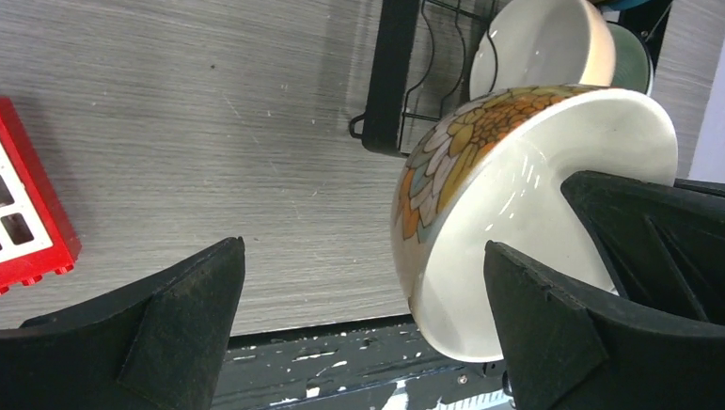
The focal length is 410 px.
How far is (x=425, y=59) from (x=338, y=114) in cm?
9.3

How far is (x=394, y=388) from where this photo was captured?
40.6 cm

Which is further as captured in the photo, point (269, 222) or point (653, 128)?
point (269, 222)

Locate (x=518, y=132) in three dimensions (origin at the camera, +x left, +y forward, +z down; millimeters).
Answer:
(-44, 112, -20)

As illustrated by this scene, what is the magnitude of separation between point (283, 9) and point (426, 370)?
0.36 m

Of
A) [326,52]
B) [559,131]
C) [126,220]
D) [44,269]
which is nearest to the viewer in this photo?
[559,131]

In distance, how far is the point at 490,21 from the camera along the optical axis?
365mm

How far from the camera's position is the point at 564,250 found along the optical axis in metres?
0.19

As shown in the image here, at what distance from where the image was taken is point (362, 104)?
0.33 metres

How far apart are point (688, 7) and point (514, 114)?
579 mm

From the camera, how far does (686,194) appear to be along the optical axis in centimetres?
14.5

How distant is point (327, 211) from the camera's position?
336 mm

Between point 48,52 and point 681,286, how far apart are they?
1.088ft

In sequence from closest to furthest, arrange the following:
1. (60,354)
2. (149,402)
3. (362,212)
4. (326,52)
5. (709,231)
(60,354) → (149,402) → (709,231) → (326,52) → (362,212)

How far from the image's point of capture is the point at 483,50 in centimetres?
35.2

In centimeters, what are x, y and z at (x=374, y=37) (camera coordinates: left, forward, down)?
(-1.0, 32.1, -13.3)

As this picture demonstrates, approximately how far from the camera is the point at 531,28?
314 millimetres

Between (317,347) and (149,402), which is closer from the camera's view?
(149,402)

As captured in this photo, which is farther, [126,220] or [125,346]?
[126,220]

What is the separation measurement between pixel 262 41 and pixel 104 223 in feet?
0.53

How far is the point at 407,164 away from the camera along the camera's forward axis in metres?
0.15

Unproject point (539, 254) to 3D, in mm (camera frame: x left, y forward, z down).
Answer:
(-84, 192, 24)

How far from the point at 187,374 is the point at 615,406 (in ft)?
0.32
